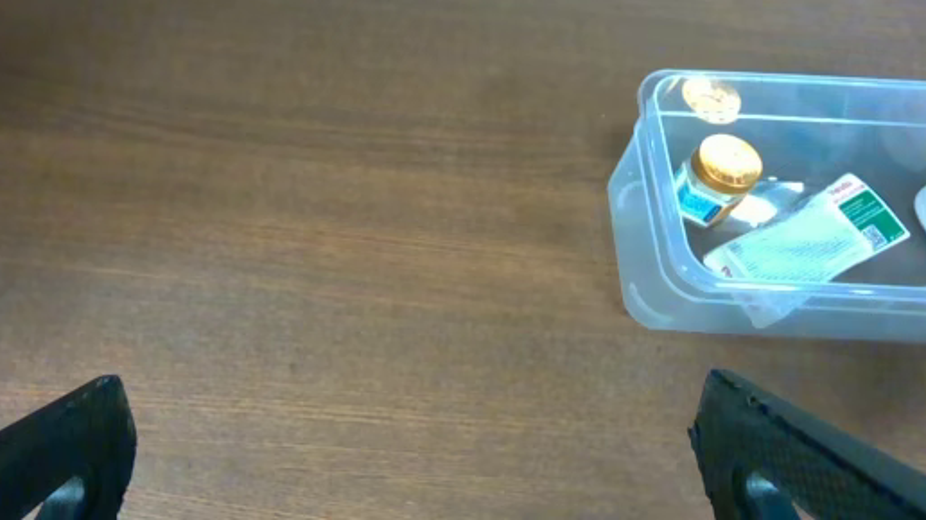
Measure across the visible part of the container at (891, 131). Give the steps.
Actual size ≈ 15.9 cm
Opposite edges: (797, 336), (808, 78)
Apparent size = √((808 − 797)² + (336 − 78)²) = 258 px
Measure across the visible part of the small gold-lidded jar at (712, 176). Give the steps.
Actual size ≈ 3.8 cm
Opposite edges: (691, 157), (738, 201)
Apparent size = √((738 − 691)² + (201 − 157)²) = 64 px
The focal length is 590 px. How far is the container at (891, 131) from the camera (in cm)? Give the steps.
Depth = focal length × actual size ÷ apparent size = 590 × 15.9 ÷ 258 = 36.4 cm
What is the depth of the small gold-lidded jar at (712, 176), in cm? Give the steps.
Depth = focal length × actual size ÷ apparent size = 590 × 3.8 ÷ 64 = 35.0 cm
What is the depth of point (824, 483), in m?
0.066
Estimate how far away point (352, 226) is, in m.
0.383
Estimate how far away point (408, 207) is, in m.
0.393
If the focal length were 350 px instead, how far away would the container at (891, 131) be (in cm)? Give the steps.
Depth = focal length × actual size ÷ apparent size = 350 × 15.9 ÷ 258 = 21.6 cm
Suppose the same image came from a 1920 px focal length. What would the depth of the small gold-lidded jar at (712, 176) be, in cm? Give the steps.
Depth = focal length × actual size ÷ apparent size = 1920 × 3.8 ÷ 64 = 114.0 cm
